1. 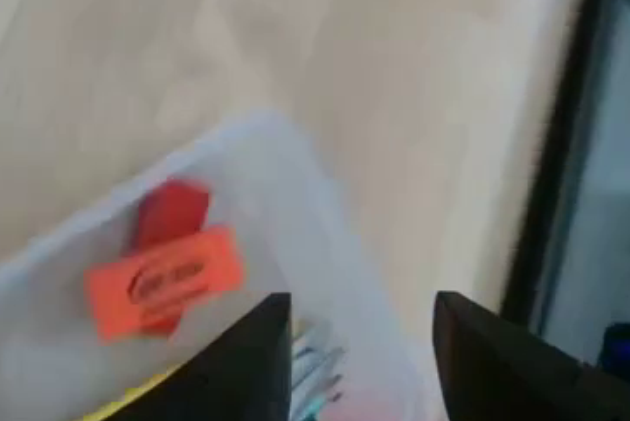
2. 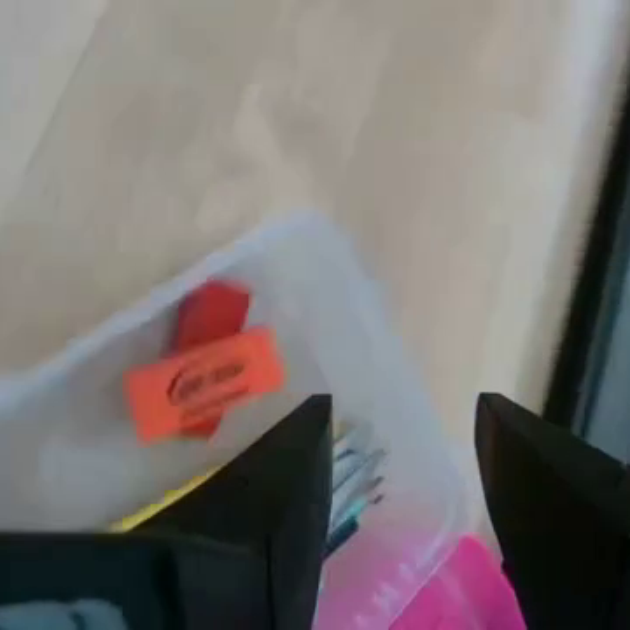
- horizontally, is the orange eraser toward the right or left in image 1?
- left
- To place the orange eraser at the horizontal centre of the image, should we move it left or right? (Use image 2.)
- right
